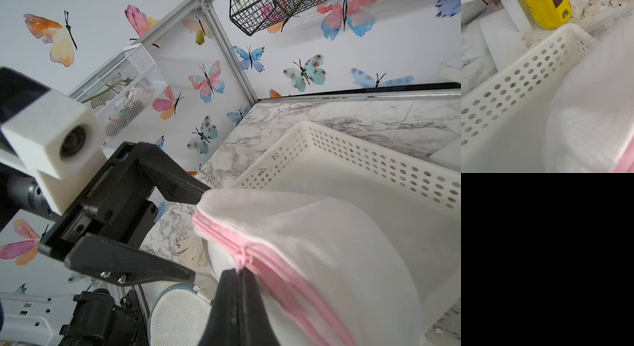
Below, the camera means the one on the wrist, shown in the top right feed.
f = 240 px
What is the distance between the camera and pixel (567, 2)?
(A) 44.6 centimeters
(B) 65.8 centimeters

A

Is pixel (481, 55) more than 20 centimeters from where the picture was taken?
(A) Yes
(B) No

A

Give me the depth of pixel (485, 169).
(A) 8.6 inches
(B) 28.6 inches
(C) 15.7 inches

C

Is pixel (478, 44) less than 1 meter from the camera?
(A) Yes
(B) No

A

